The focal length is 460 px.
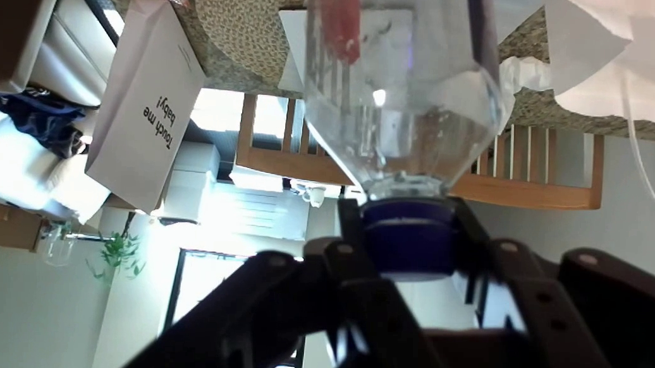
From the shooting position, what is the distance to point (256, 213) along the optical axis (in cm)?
435.0

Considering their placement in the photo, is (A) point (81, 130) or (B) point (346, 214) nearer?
(B) point (346, 214)

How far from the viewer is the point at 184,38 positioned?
2.662 ft

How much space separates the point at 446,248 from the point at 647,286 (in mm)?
53

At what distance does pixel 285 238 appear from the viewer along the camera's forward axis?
431.7 cm

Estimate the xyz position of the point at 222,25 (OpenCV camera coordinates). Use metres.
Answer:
(-0.175, -0.265, 0.771)

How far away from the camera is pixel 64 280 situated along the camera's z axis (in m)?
4.116

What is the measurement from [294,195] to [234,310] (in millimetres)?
4368

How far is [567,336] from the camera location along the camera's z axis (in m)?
0.087

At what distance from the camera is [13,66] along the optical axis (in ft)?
5.829

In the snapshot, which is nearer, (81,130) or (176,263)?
(81,130)

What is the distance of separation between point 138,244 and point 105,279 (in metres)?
0.424

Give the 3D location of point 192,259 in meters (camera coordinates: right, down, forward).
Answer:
(-1.269, 0.713, 4.329)

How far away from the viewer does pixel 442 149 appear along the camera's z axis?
15.4 cm

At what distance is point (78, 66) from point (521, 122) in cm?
212.8

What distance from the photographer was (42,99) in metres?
2.447

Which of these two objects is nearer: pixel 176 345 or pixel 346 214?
pixel 176 345

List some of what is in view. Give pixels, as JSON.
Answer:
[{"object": "water bottle", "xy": [406, 85]}]
